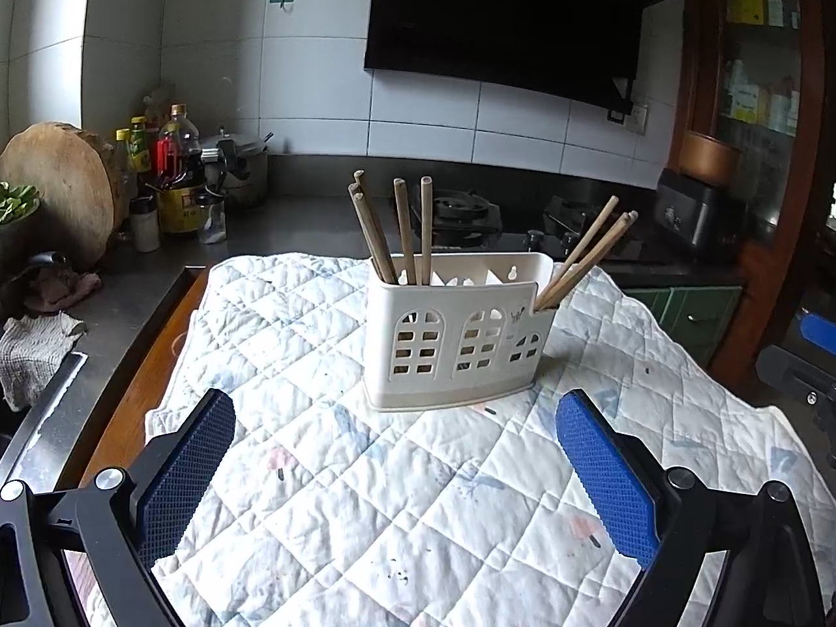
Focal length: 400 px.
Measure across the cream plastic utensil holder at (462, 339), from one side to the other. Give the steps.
Physical size ≈ 15.4 cm
Edge pixels: (460, 253), (460, 404)
Apparent size = 404 - 253 = 151 px
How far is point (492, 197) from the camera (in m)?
1.232
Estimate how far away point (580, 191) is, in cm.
126.4
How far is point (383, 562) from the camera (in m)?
0.236
